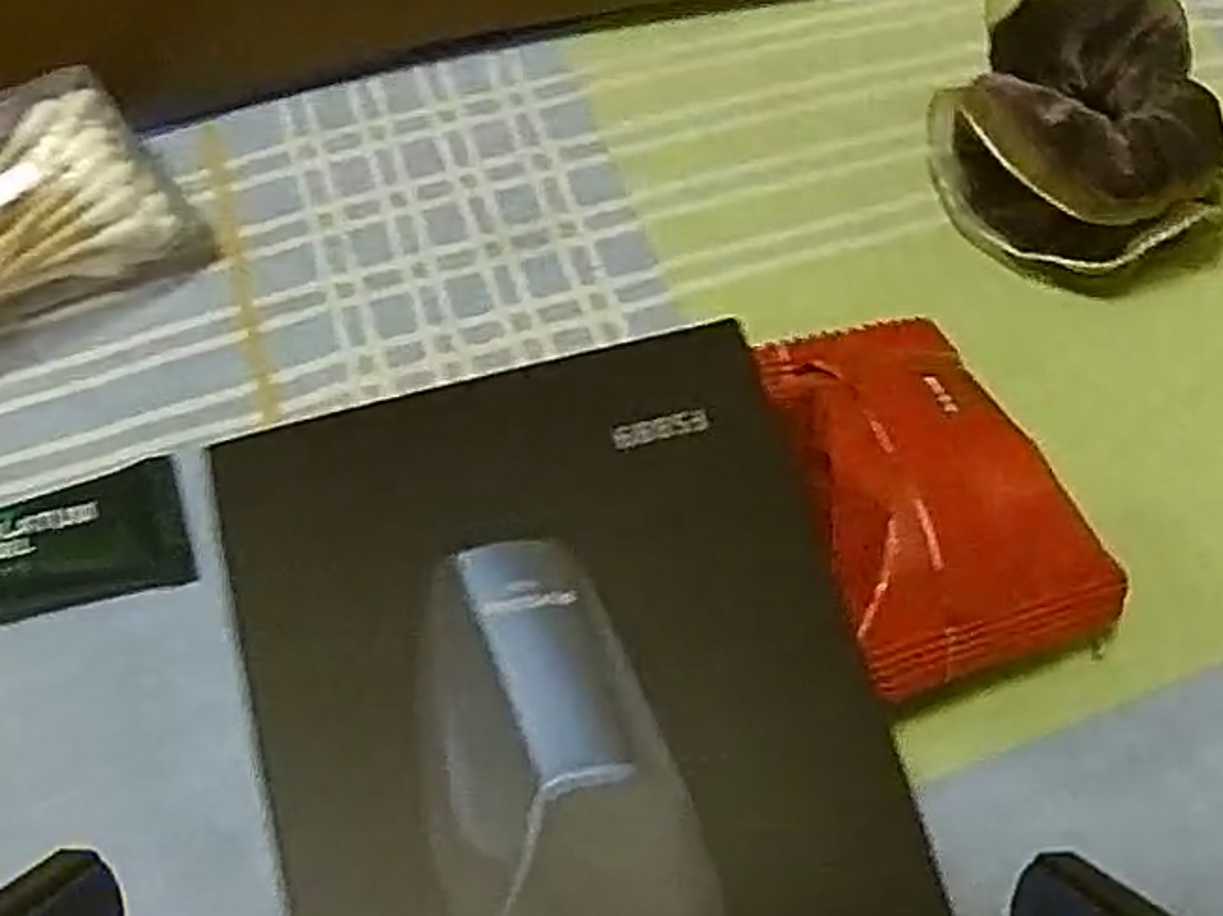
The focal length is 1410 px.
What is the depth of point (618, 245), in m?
0.258
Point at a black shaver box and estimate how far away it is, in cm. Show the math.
Pixel: (616, 907)
Edge pixels: (291, 913), (895, 754)
Apparent size = √((895 - 291)² + (913 - 754)²) = 625 px
True size ≈ 7.7 cm
Distance = focal length · true size / apparent size = 1410 · 7.7 / 625 = 17.4 cm
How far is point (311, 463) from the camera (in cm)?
18.9
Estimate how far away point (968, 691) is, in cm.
21.9
